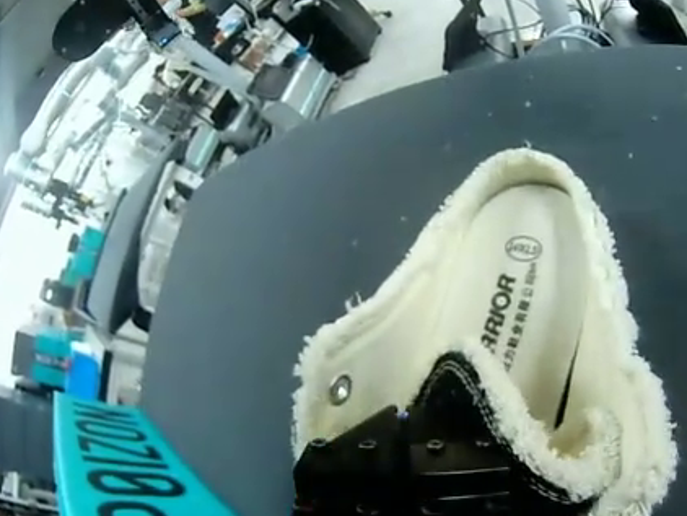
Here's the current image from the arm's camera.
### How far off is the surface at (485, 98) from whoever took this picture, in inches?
Roughly 8.7 in.

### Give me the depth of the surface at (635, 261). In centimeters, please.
Roughly 12.1 cm.

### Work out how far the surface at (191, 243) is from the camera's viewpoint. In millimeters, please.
Roughly 454 mm.

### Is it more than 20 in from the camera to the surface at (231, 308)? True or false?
False.

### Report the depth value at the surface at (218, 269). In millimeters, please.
Roughly 364 mm.

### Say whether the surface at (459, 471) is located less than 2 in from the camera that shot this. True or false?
False.

